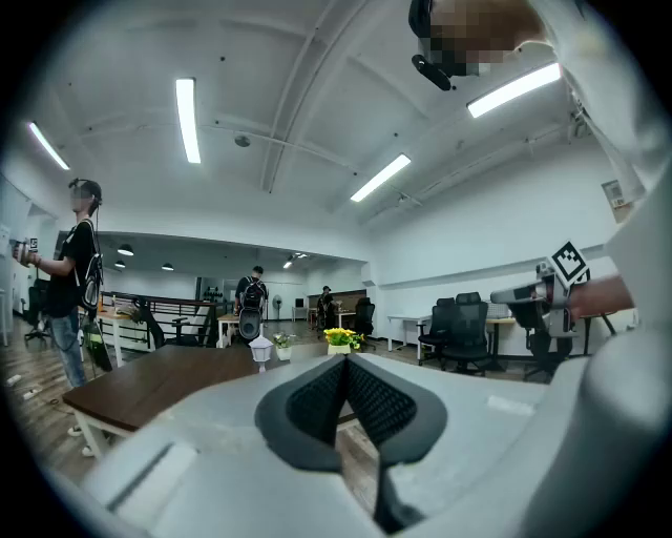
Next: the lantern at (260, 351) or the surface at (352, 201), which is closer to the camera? the lantern at (260, 351)
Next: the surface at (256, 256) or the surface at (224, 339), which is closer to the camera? the surface at (224, 339)
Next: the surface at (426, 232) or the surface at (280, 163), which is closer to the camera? the surface at (280, 163)
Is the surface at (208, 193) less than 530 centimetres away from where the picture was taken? yes
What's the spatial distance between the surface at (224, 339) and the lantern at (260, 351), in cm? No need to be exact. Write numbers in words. three hundred sixty-four centimetres
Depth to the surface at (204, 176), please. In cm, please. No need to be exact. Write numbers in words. two hundred thirty-four centimetres
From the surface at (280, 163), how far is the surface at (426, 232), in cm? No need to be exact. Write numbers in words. three hundred centimetres
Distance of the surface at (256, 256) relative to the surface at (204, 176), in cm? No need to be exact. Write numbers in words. three hundred fifty-two centimetres
